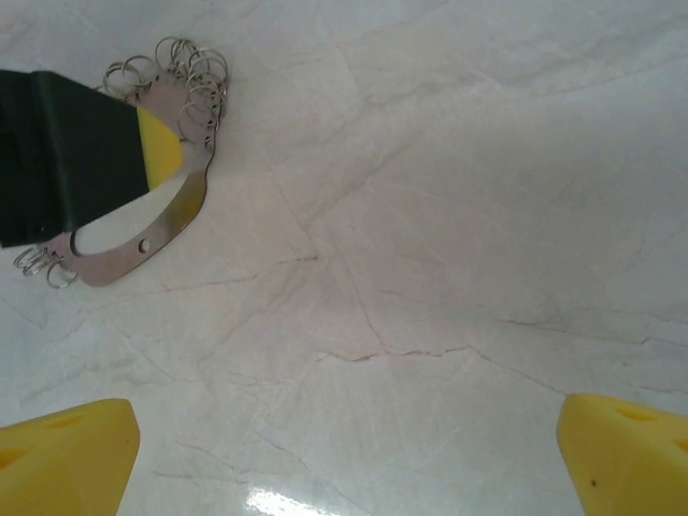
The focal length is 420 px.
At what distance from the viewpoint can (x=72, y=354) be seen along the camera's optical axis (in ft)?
0.875

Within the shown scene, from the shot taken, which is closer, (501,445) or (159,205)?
(501,445)

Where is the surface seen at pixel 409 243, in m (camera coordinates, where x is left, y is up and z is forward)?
(-0.032, 0.007, 0.191)

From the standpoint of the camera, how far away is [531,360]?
0.163 meters

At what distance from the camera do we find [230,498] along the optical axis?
8.04 inches

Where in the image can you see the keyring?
[161,231]

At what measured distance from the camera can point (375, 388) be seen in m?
0.185

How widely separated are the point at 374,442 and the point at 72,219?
0.154 metres

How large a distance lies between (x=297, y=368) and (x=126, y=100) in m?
0.223

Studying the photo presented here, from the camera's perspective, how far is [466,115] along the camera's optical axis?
0.625 ft

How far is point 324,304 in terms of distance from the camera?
0.202 metres

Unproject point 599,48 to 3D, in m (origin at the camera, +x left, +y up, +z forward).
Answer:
(-0.107, 0.087, 0.173)

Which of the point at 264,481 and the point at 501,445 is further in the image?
the point at 264,481

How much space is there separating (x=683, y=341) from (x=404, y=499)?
4.69 inches

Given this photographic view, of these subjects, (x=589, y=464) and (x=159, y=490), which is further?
(x=159, y=490)

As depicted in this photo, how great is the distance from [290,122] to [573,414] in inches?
7.60

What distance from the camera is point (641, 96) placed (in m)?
0.164

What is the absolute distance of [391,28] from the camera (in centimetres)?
21.4
